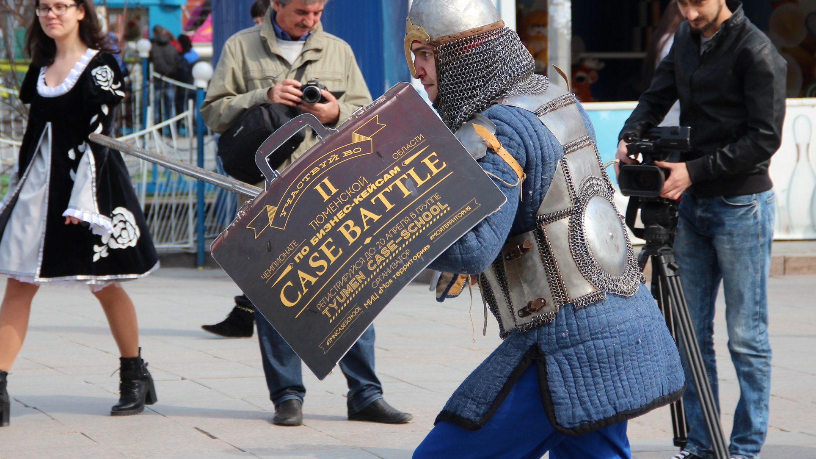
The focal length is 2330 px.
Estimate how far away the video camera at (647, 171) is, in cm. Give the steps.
Edge pixels: (626, 147), (690, 147)
True size ~ 21.8 cm
Size in the image = 690 - 626 = 64 px
Depth = focal length * true size / size in the image = 2330 * 21.8 / 64 = 793.7 cm
